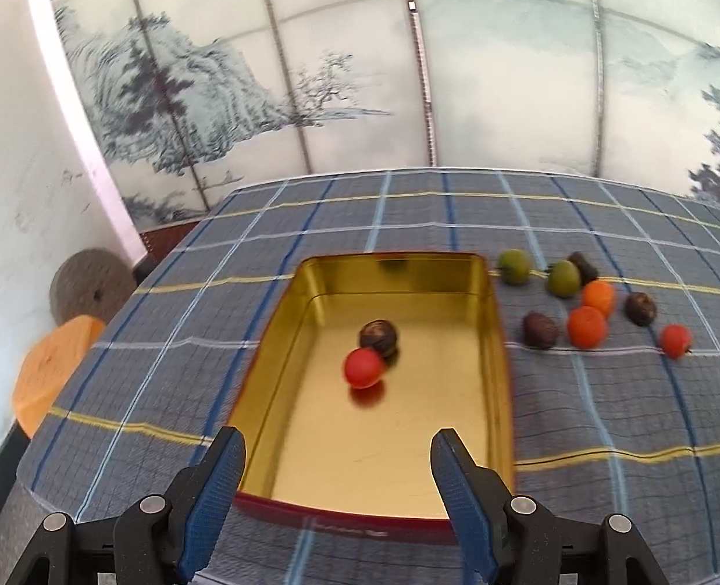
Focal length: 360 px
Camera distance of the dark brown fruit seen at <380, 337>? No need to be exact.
11 inches

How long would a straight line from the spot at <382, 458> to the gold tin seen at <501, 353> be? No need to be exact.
4 inches

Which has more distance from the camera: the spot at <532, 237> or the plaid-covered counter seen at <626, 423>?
The spot at <532, 237>

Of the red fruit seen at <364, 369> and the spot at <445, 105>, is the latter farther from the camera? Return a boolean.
True

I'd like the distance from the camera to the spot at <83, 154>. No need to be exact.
49 inches

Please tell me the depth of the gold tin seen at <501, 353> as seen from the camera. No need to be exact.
9 inches

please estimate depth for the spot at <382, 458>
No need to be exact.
9 inches

